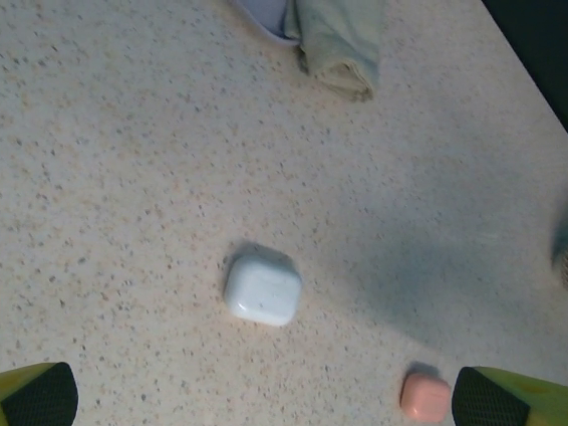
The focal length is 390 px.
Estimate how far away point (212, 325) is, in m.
0.276
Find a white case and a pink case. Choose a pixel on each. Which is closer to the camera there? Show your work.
White case: pixel (263, 287), depth ≈ 27.6 cm
Pink case: pixel (424, 395), depth ≈ 37.3 cm
Comparison: 27.6 < 37.3
Answer: white case
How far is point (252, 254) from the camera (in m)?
0.292
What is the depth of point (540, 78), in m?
0.515
